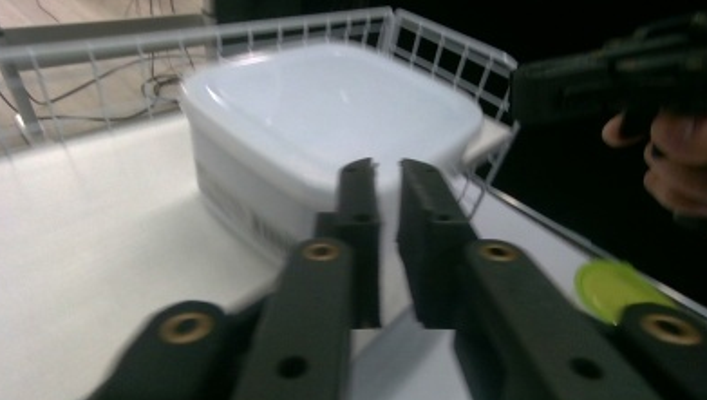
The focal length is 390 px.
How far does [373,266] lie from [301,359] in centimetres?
3.6

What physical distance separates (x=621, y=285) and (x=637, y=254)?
310 mm

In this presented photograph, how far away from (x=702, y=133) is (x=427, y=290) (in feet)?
0.571

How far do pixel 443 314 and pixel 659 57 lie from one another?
0.169 meters

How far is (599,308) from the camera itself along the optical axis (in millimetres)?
381

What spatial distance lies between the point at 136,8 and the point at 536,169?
2.617m

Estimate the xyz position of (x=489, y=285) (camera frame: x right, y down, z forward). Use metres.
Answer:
(0.022, 0.014, 0.063)

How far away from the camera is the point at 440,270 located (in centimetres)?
8.0

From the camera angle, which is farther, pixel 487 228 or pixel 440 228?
pixel 487 228

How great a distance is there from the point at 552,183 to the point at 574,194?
1.53 inches

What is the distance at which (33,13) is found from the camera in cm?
213.0

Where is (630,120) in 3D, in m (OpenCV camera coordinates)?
(0.143, -0.041, 0.199)

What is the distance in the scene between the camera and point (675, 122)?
0.174 m

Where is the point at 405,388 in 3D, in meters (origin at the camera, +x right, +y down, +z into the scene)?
(0.048, 0.172, 0.355)

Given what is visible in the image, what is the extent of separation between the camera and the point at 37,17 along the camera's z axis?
2.114 metres

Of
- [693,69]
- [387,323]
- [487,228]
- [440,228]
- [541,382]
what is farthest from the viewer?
[487,228]

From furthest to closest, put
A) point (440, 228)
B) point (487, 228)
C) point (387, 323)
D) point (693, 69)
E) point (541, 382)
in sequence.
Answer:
point (487, 228) > point (387, 323) > point (693, 69) > point (440, 228) > point (541, 382)

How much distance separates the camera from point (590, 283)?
403mm

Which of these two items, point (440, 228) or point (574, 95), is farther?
point (574, 95)

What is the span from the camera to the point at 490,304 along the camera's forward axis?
0.060m

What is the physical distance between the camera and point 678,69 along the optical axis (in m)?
0.162

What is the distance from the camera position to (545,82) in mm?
173
